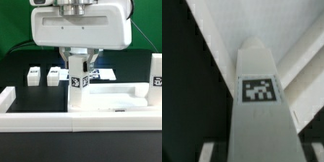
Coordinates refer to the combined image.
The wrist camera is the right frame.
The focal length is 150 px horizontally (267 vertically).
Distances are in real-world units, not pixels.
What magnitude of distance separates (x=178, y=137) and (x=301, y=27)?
0.542 ft

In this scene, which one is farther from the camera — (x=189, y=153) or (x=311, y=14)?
(x=189, y=153)

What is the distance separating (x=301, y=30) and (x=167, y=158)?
0.187 m

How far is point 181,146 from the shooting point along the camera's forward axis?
7.97 inches

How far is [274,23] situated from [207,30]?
71mm

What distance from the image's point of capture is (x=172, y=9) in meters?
0.167

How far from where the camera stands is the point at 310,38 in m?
0.154

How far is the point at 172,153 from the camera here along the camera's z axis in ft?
0.672

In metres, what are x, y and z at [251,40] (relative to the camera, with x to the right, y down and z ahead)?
(0.009, -0.025, 0.166)

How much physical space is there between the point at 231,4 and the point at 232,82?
0.046 metres

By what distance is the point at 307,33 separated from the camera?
162mm

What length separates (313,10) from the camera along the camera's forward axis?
0.529 feet

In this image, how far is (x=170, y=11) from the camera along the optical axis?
0.167 meters

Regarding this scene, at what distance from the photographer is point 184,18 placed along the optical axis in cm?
16.8

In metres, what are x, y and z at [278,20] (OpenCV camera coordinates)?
(0.039, -0.037, 0.165)

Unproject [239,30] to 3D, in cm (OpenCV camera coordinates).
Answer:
(-0.4, -3.1, 16.8)

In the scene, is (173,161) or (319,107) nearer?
(319,107)

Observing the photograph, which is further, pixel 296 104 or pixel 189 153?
pixel 189 153

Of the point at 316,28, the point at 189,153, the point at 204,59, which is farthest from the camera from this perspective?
the point at 189,153

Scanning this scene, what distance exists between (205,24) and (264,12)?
0.204 feet

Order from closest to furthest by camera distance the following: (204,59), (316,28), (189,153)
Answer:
(316,28), (204,59), (189,153)

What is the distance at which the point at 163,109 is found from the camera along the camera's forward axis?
19.2 centimetres

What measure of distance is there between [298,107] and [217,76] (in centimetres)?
9.3
